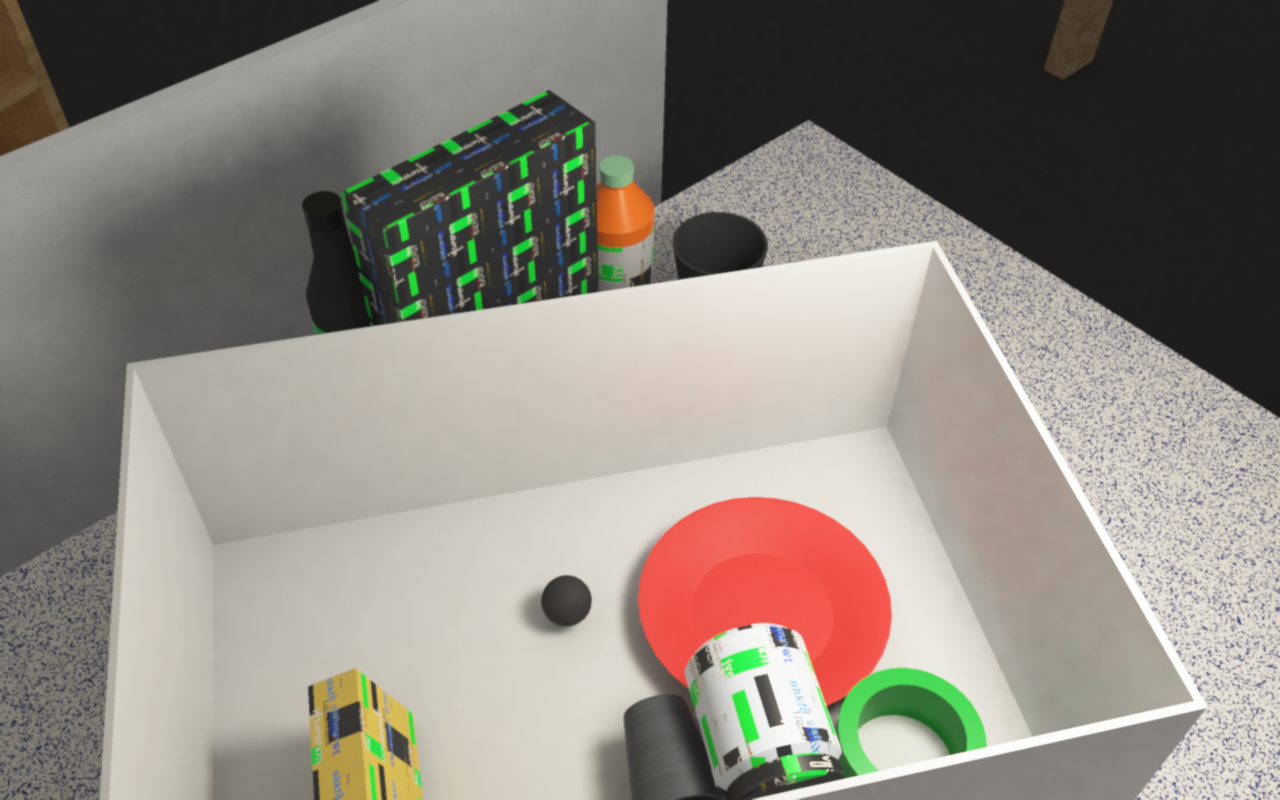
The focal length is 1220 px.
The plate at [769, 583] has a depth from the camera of 38.7 inches.
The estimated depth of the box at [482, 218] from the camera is 37.1 inches.
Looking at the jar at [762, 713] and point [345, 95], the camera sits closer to the jar at [762, 713].
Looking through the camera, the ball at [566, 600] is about 36.7 inches away.
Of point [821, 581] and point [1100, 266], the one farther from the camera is point [1100, 266].
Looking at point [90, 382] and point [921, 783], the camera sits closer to point [921, 783].
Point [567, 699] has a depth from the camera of 36.1 inches.
